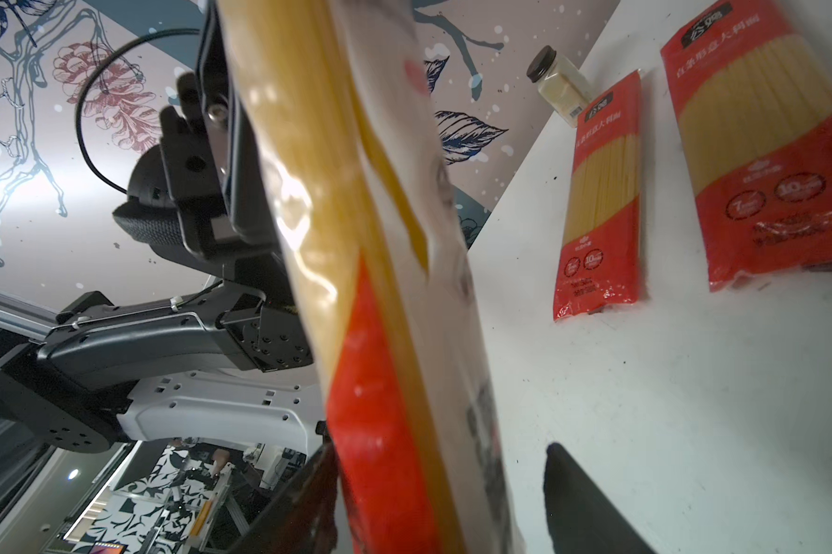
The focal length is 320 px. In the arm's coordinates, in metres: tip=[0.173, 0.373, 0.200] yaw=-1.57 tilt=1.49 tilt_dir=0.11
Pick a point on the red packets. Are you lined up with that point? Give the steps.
Red packets: pixel (603, 196)
Where the gripper would land if lowered straight down: below the image
Gap right in the image ≈ 0.086 m
Gap up in the image ≈ 0.265 m
Image right, in the arm's axes = (cos(yaw), sin(yaw)) = (cos(-1.57), sin(-1.57)) = (0.001, -1.000)
Image up, in the arm's axes = (-sin(yaw), cos(yaw)) = (1.000, 0.001)
Move = gap right * image right + gap up * image up = 0.086 * (0.001, -1.000) + 0.265 * (1.000, 0.001) = (0.265, -0.086) m
New position = tip + move = (0.173, 0.373) + (0.265, -0.086) = (0.438, 0.287) m
Length of the move = sqrt(0.265^2 + (-0.086)^2) = 0.279 m
Lined up (within 0.02 m)? 0.279 >= 0.02, so no
